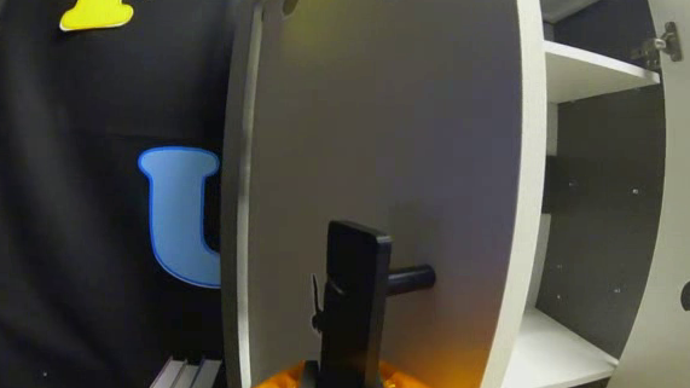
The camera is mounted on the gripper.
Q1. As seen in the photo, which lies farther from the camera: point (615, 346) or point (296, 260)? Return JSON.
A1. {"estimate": "point (615, 346)"}

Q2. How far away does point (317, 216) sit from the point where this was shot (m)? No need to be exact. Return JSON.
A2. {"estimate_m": 0.22}

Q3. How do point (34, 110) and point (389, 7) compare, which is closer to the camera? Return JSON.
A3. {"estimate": "point (389, 7)"}

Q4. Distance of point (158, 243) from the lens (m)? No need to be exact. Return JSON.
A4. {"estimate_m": 0.71}

